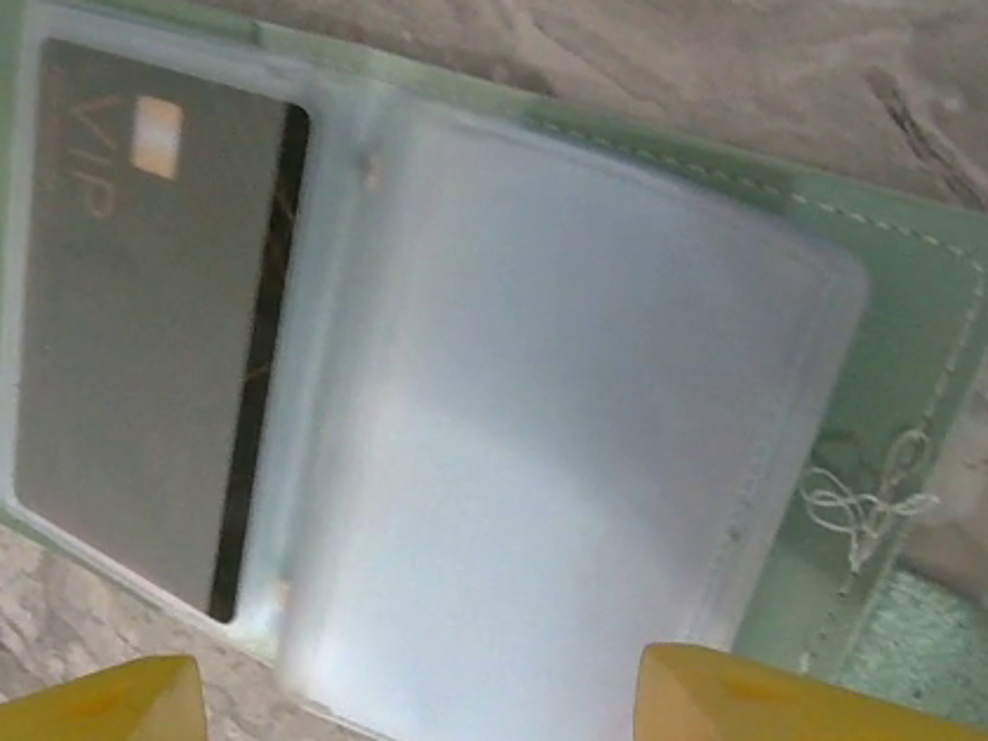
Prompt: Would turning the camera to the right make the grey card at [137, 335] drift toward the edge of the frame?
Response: yes

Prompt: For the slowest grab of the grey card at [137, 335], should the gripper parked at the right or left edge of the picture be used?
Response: right

